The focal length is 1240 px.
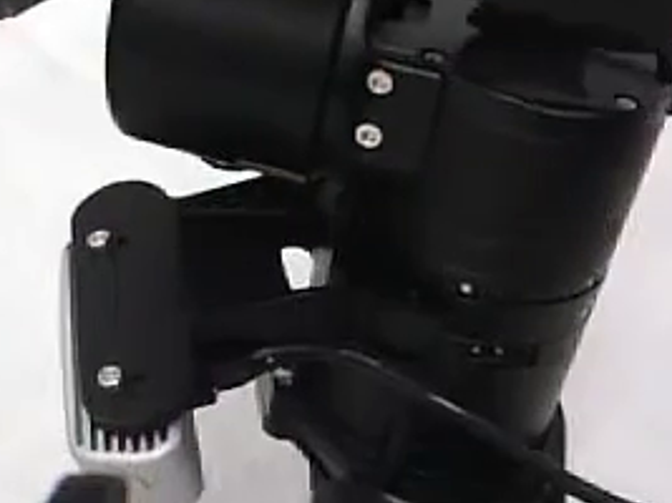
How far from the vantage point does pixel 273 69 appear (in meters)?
0.225

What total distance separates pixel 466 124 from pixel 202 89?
0.161 ft

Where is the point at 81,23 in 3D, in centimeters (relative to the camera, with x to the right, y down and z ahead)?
(-11.2, -10.1, 54.0)

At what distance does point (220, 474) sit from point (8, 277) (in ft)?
0.349

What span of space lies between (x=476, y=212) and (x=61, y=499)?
13.6 centimetres

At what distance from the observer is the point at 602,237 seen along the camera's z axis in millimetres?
241

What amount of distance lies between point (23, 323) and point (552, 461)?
20.3 centimetres

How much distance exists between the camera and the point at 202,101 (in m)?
0.232

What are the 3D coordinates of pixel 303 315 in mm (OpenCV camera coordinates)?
(-7, 13, 252)

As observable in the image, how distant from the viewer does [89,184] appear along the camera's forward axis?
46.6 cm

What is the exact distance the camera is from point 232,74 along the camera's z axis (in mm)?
227

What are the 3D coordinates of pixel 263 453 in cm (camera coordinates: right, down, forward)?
(-2.3, 6.3, 38.9)

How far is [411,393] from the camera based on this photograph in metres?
0.253

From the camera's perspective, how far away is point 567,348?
0.849 feet

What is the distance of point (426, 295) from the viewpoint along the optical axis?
24.6cm

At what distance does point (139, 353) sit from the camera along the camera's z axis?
242 millimetres
